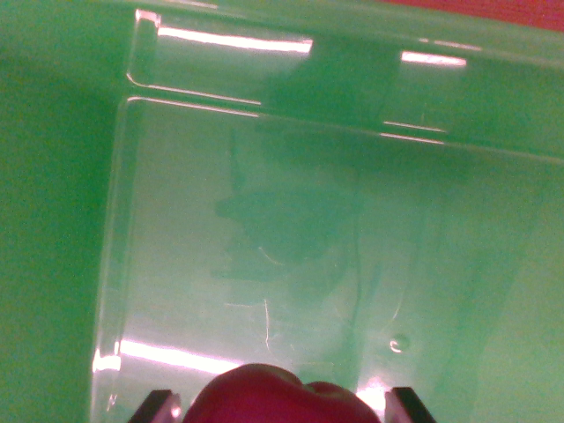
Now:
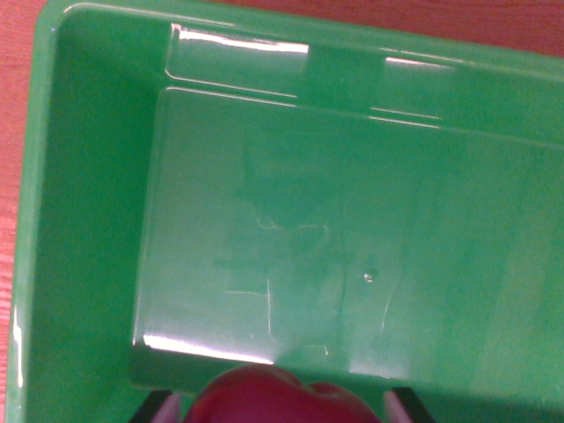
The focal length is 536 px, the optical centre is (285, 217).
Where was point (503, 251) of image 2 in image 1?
out of view
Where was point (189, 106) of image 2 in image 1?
[158, 119]
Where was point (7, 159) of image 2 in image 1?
out of view
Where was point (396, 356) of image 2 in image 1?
out of view
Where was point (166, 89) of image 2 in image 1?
[129, 99]
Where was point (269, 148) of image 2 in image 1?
[259, 173]
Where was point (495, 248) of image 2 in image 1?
out of view
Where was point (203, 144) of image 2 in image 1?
[176, 167]
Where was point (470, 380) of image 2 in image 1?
out of view
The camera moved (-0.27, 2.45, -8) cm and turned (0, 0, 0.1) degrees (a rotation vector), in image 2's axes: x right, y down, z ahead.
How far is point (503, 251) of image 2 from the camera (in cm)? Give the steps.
Match in image 1: out of view, so can't triangulate
Depth ≈ 39.0 cm
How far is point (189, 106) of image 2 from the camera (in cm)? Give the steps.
Match in image 1: (158, 119)
Lens distortion: small
Corrected for the turn = (158, 119) rotated by (0, 0, -0.1) degrees = (158, 119)
Shift in x = 158 - 189 = -31 px
Pixels from centre = 158 - 285 = -127 px
Depth = (focal length · move right - pixels from centre · move ahead) / shift = (536 · (-0.27) - (-127) · (-8)) / (-31) = (-144.72 - 1016) / (-31) = -1160.72 / (-31) = 37.4 cm
